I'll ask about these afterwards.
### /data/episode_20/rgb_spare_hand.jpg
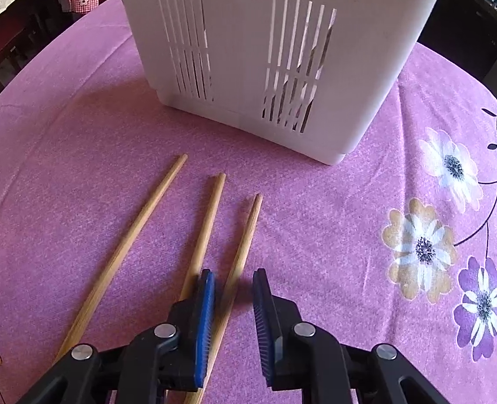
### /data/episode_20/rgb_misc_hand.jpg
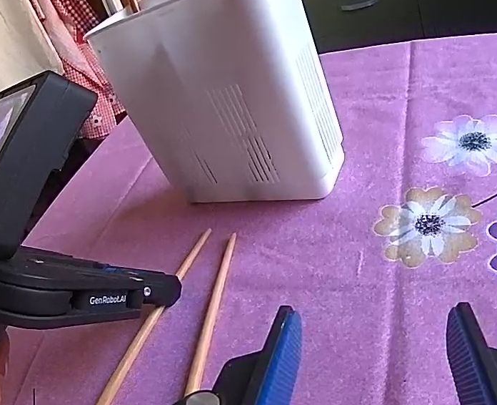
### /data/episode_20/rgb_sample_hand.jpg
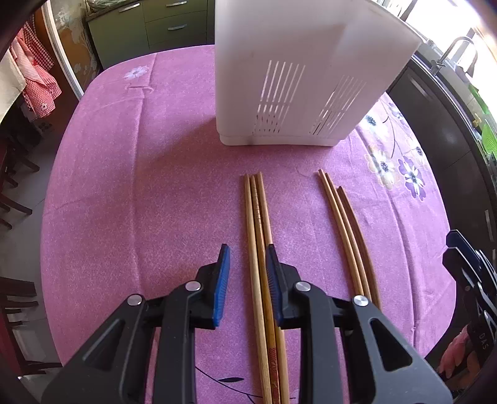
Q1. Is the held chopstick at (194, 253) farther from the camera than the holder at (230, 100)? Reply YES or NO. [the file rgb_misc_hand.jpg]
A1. YES

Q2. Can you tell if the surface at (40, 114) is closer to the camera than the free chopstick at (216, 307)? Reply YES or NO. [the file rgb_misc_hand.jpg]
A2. YES

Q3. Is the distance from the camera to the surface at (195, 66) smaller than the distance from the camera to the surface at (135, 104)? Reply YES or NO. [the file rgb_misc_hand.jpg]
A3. YES

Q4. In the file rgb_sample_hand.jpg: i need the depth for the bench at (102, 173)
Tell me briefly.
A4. Estimated at 15.3 cm.

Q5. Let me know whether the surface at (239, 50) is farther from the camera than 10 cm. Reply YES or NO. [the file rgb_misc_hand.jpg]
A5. YES

